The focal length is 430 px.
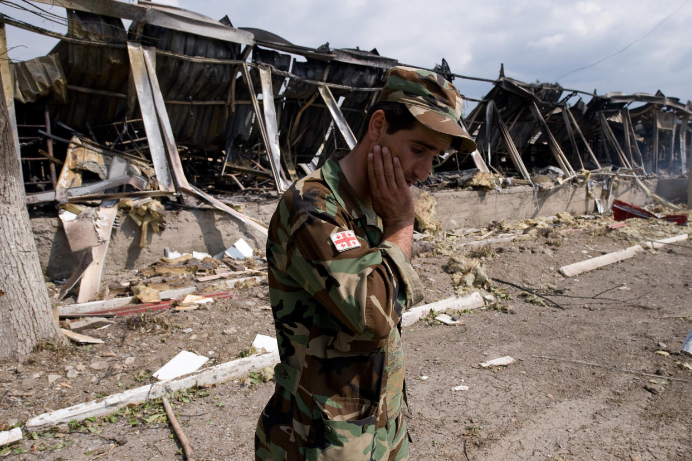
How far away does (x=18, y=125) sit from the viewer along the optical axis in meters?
7.03

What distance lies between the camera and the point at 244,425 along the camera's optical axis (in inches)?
127

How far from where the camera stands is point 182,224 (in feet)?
21.6

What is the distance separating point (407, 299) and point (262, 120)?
797 centimetres

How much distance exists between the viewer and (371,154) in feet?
4.18

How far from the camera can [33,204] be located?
5.77m

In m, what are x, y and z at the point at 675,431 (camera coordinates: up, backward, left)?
(-1.44, -3.11, -2.36)

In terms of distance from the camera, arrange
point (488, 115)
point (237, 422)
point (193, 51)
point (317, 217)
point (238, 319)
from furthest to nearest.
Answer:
point (488, 115), point (193, 51), point (238, 319), point (237, 422), point (317, 217)

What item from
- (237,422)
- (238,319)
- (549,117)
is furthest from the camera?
(549,117)

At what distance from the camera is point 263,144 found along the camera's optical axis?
34.7ft

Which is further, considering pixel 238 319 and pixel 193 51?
pixel 193 51

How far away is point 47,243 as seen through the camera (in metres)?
5.61

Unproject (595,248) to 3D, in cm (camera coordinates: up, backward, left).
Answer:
(-36, -877, -505)

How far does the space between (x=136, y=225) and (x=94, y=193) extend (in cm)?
81

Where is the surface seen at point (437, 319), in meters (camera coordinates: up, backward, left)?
(-1.08, -5.23, -1.11)

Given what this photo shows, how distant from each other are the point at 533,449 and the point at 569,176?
12.0m

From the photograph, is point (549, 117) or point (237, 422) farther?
point (549, 117)

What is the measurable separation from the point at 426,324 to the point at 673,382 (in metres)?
2.35

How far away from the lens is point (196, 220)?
22.0 ft

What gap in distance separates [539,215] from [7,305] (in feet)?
39.1

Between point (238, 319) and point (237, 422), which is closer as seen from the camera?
point (237, 422)

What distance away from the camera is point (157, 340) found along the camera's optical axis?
4309 mm

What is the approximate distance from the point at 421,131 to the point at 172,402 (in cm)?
317
